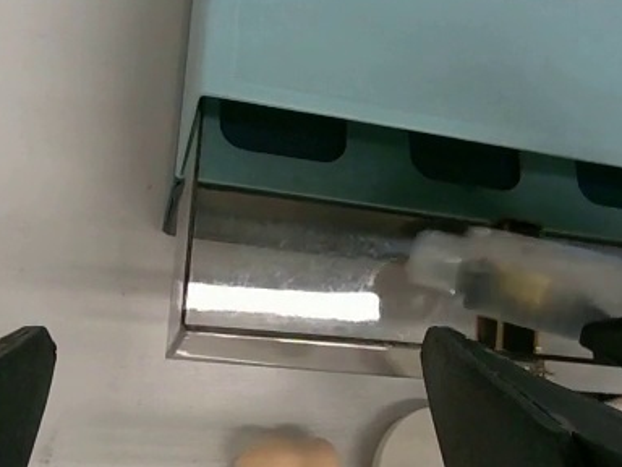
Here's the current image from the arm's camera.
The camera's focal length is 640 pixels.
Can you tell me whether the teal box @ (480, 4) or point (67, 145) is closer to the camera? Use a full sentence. In this photo, of the teal box @ (480, 4) and point (67, 145), the one closer to the camera is the teal box @ (480, 4).
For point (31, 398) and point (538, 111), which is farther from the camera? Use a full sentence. Of point (31, 398) and point (538, 111), the one with the larger depth is point (538, 111).
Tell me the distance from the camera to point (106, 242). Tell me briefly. The camera sees point (106, 242) at a depth of 0.382 m.
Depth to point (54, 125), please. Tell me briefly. The camera is separated from point (54, 125) by 0.400 m.
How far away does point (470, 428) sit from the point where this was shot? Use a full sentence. By my estimate, point (470, 428) is 0.119 m from the camera.
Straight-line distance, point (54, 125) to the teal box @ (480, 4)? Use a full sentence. The actual distance between point (54, 125) and the teal box @ (480, 4) is close to 0.263 m.
